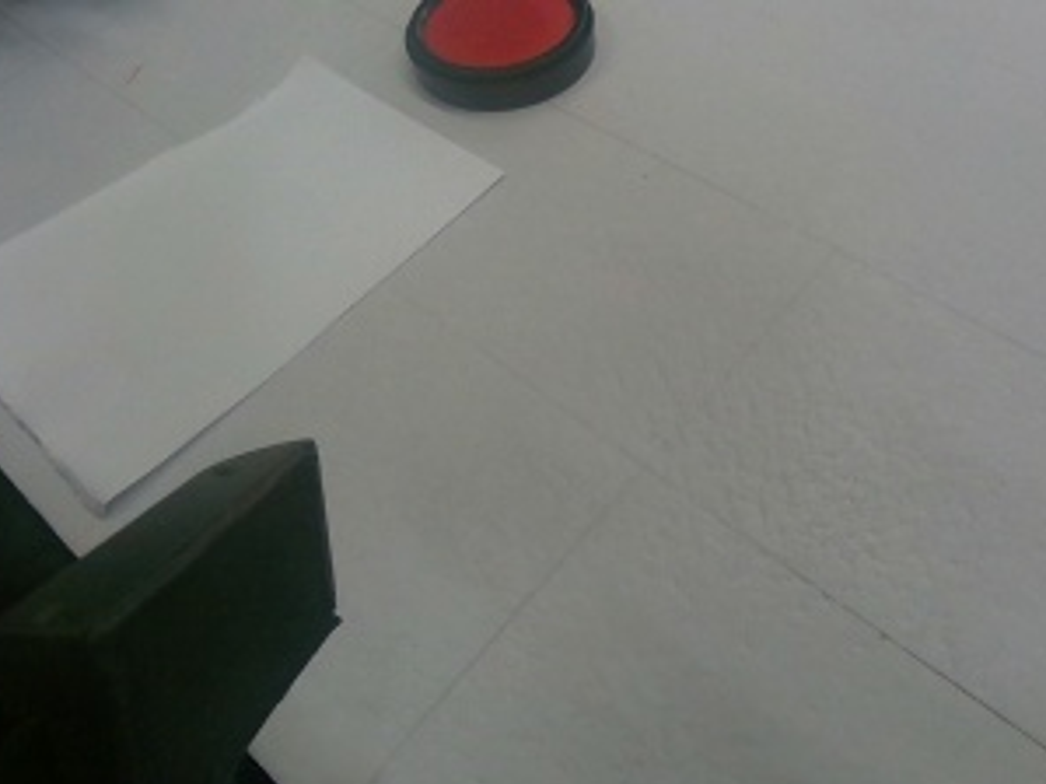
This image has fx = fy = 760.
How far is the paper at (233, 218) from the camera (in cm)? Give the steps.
Actual size: about 15.4 cm
Endpoints: (19, 421), (364, 94)
Size in pixels = sqrt((364 - 19)^2 + (421 - 94)^2) = 475 px
Depth = focal length * actual size / size in pixels = 760 * 15.4 / 475 = 24.6 cm
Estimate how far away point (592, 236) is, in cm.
23.7
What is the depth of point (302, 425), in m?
0.208
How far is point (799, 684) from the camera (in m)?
0.167
